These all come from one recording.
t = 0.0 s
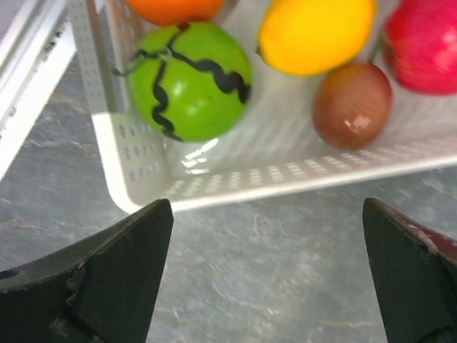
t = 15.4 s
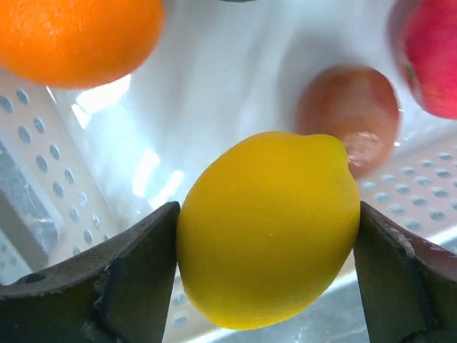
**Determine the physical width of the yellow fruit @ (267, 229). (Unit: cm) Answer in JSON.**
{"answer_cm": 6.4}

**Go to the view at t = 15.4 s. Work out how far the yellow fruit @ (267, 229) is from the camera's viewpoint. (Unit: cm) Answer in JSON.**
{"answer_cm": 11.0}

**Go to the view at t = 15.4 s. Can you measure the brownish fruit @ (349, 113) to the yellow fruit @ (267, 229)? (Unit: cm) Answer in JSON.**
{"answer_cm": 9.4}

